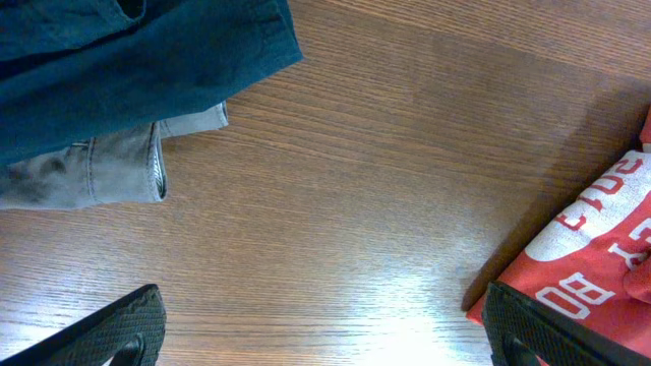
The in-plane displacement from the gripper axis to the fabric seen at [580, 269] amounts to 21.4 centimeters right and 11.4 centimeters down.
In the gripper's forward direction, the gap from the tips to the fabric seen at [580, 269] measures 14.5 centimeters.
